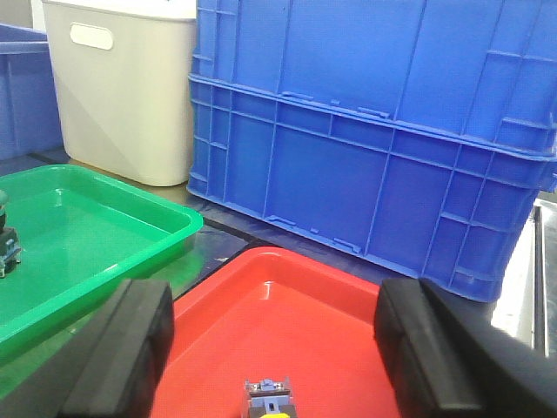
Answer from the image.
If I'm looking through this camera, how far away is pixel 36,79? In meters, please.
Relative to the camera, pixel 36,79 sits at a depth of 0.65 meters.

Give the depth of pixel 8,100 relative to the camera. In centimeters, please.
Pixel 8,100 appears at a camera distance of 62 centimeters.

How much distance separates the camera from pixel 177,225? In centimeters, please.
Pixel 177,225 has a depth from the camera of 50 centimeters.

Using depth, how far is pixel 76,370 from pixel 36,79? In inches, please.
The actual distance between pixel 76,370 and pixel 36,79 is close to 27 inches.

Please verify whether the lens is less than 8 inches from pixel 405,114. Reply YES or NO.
NO

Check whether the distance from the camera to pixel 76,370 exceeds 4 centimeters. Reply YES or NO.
YES

